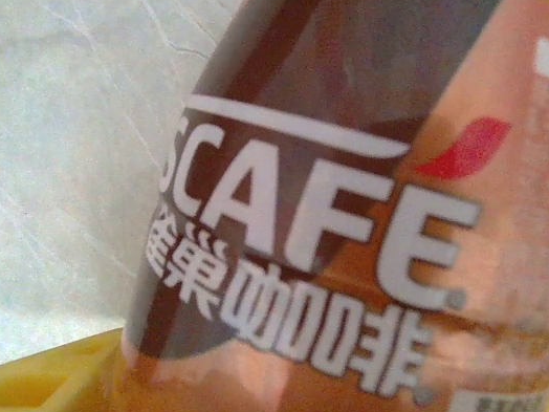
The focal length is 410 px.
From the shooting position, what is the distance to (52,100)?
0.088 m

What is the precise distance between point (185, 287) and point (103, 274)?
0.054 metres

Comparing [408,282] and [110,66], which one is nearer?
[408,282]

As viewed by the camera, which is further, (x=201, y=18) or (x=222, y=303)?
(x=201, y=18)

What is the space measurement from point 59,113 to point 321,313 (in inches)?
2.89

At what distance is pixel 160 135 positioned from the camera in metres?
0.091

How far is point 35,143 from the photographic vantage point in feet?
0.297

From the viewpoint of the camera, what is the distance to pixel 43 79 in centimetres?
8.6

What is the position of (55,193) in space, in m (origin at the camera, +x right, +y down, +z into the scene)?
(-0.050, -0.003, 0.094)

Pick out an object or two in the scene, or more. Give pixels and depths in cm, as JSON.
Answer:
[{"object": "brown coffee bottle", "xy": [366, 202], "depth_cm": 4.9}]

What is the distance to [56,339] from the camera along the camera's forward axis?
10.5 centimetres

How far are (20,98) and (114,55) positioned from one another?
0.075ft

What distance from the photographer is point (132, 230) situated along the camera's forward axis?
97 mm

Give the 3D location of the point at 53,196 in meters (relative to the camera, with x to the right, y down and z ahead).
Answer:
(-0.051, -0.002, 0.094)

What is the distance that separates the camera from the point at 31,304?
0.336 feet

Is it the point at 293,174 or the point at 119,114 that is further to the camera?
the point at 119,114

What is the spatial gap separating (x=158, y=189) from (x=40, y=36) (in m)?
0.040

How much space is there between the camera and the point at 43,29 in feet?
0.274
